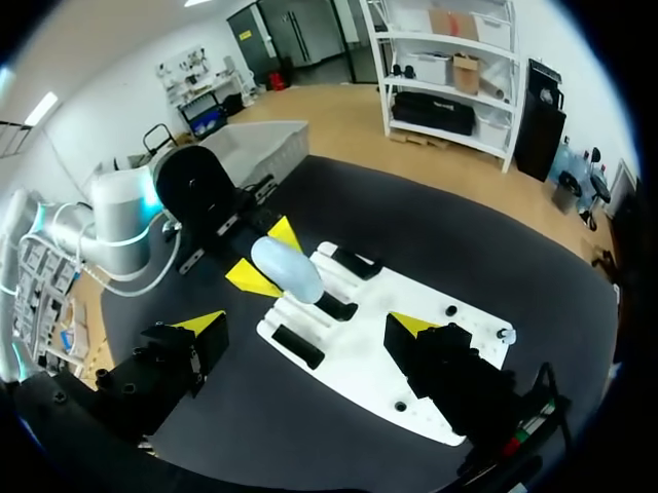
is pixel [462, 180] behind pixel [367, 283] depth-wise
Yes or no?
Yes
is pixel [242, 86] behind pixel [292, 357] depth-wise
Yes or no?
Yes
is pixel [262, 75] behind pixel [262, 302] depth-wise
Yes or no?
Yes
dist pixel [292, 357] to pixel [242, 86]? A rough figure will do.
I'd say 5.2 metres.
